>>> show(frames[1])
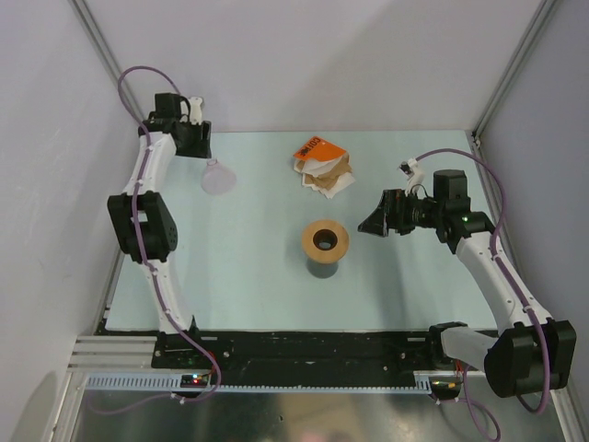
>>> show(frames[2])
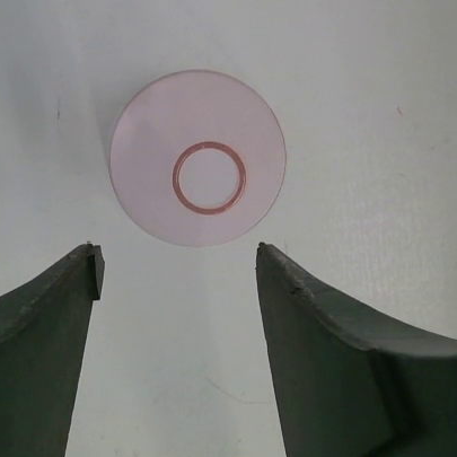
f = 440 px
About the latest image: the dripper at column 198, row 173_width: 11.3 centimeters
